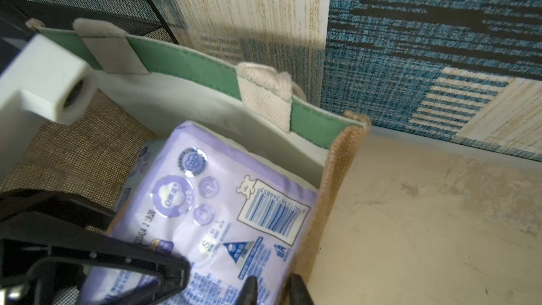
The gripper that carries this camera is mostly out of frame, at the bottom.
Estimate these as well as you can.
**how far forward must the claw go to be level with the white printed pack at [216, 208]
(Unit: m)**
0.048 m from the fingertips.

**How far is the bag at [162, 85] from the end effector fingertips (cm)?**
16.8 cm in a straight line.

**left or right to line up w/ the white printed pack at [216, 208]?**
Should be left.

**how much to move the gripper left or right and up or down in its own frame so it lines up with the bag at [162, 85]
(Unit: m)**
Move 0.092 m to the left and 0.060 m up.

